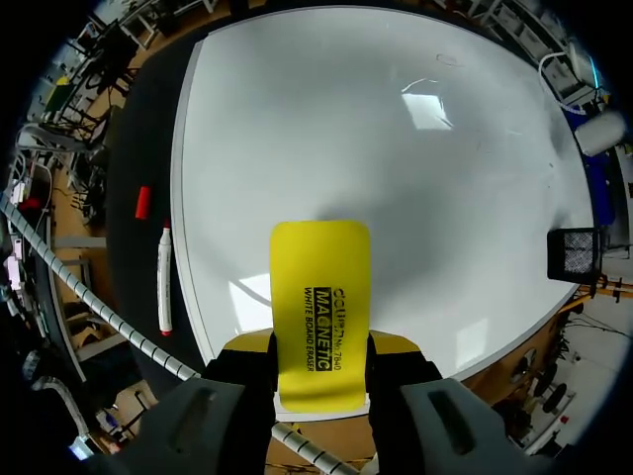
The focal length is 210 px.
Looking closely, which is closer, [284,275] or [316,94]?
[284,275]

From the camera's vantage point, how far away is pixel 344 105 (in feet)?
0.572

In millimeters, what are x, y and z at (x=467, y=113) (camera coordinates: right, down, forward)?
(178, -158, 172)

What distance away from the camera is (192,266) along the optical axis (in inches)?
6.91

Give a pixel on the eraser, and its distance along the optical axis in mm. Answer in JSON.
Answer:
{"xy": [318, 287], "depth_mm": 90}

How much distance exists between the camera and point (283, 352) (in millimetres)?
86

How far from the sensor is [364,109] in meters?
0.174

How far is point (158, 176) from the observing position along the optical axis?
0.595ft

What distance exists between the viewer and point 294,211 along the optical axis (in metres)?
0.174

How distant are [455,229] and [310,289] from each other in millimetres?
161

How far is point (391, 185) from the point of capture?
0.173m

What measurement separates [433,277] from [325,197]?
123 mm

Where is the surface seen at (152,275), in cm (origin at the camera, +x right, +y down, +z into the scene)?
(-19.8, 3.9, 18.2)

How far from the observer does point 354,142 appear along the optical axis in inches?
6.85

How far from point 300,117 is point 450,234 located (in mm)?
183

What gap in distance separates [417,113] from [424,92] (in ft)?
0.133

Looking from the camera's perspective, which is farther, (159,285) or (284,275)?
(159,285)
